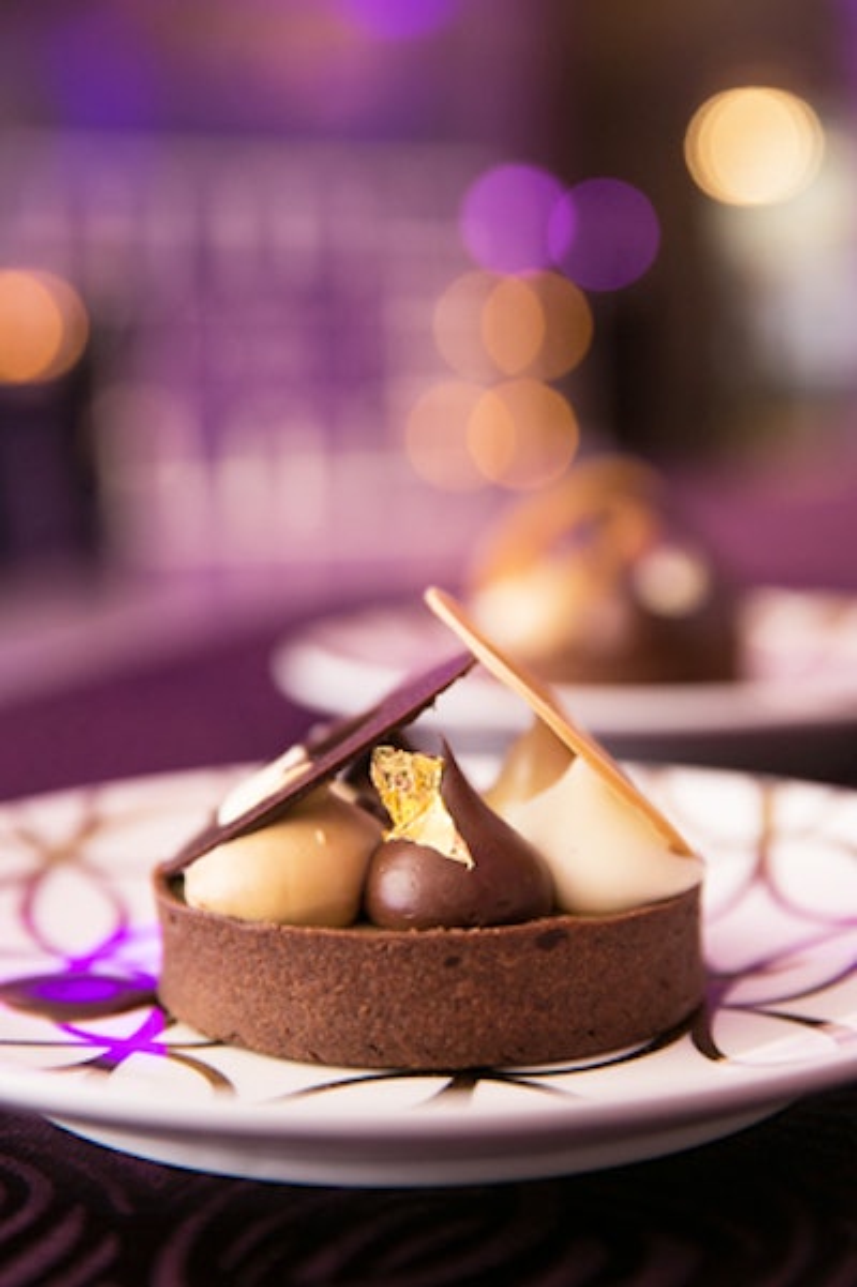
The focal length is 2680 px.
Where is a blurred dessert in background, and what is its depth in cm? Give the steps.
Pixel: (605, 583)
Endpoints: (485, 534), (738, 637)
Size in the image = √((738 − 485)² + (637 − 534)²) = 273 px
Physical size ≈ 6.4 cm
Distance from the camera = focal length × physical size / size in the image = 2680 × 6.4 / 273 = 62.8 cm
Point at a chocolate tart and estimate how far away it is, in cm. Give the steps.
Pixel: (429, 964)
Endpoints: (163, 930), (699, 986)
Size in the image = √((699 − 163)² + (986 − 930)²) = 539 px
Physical size ≈ 8.0 cm
Distance from the camera = focal length × physical size / size in the image = 2680 × 8.0 / 539 = 39.8 cm
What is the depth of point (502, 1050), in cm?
39.3
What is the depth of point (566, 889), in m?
0.406
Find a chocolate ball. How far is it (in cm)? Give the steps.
Pixel: (453, 881)
Endpoints: (365, 889), (543, 859)
Size in the image = √((543 − 365)² + (889 − 859)²) = 181 px
Physical size ≈ 2.7 cm
Distance from the camera = focal length × physical size / size in the image = 2680 × 2.7 / 181 = 40.0 cm
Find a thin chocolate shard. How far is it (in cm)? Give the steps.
Pixel: (331, 754)
Endpoints: (166, 872), (470, 654)
Size in the image = √((470 − 166)² + (872 − 654)²) = 374 px
Physical size ≈ 5.6 cm
Distance from the camera = focal length × physical size / size in the image = 2680 × 5.6 / 374 = 40.1 cm
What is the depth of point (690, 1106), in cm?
34.7
